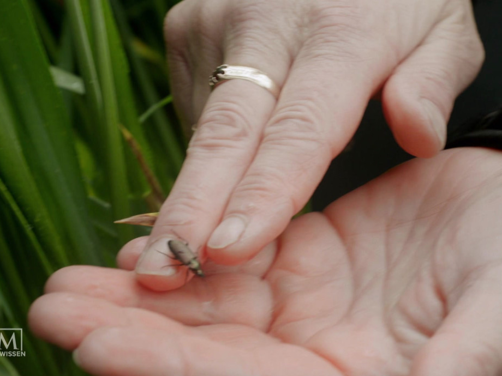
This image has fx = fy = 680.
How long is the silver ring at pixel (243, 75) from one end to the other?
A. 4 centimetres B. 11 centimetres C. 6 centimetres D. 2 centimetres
D
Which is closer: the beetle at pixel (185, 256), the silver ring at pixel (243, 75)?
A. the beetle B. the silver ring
A
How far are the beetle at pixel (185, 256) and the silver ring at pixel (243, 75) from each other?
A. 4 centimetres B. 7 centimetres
B
